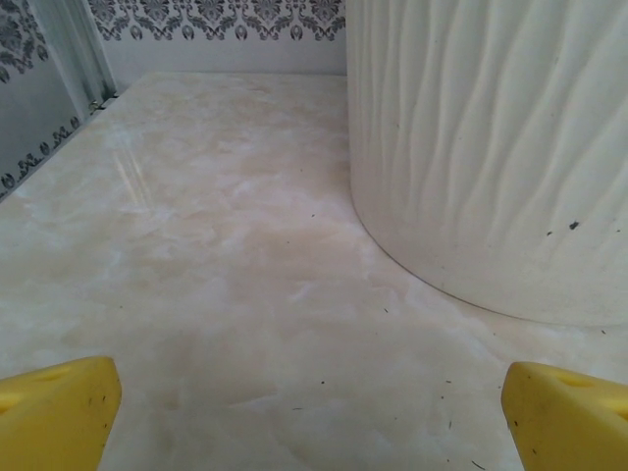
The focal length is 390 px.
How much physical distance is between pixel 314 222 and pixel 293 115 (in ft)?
0.500

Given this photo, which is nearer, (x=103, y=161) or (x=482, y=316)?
(x=482, y=316)

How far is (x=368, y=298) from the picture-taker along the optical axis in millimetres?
206

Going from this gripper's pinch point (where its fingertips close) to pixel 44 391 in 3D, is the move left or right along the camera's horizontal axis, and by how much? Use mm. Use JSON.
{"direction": "left", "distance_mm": 51}

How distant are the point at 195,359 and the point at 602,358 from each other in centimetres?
19.0

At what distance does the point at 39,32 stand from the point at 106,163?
200mm

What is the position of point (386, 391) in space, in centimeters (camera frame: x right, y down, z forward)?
(3.5, 6.7, 16.9)

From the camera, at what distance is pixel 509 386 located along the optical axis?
0.092 m

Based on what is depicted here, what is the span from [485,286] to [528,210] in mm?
51

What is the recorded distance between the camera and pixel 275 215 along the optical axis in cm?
25.8

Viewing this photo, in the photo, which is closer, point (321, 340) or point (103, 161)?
point (321, 340)

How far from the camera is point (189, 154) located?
1.037ft

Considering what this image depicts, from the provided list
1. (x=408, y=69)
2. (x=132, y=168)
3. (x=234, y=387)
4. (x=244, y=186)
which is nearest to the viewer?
(x=408, y=69)

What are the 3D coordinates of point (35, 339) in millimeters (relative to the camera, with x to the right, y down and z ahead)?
(-137, 51, 193)

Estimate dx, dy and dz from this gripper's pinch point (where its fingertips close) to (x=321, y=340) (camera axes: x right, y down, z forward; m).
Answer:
(0.006, 0.015, 0.094)

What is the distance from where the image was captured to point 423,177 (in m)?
0.165

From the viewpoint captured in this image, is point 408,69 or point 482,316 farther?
point 482,316

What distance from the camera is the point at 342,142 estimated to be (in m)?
0.322

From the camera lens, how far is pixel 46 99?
40.4 cm

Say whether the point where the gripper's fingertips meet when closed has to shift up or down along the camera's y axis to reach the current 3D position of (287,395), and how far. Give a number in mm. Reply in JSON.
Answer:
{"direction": "down", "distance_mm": 35}

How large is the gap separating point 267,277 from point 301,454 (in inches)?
3.73

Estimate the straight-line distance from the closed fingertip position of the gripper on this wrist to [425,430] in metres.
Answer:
0.090

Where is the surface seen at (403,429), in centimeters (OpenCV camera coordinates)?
(3.9, 7.8, 15.7)

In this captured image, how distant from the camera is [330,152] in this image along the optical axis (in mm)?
312

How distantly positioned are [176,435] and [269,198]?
0.523 ft

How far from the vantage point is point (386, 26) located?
151 millimetres

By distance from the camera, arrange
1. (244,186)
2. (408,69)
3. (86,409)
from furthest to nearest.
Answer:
(244,186) → (408,69) → (86,409)
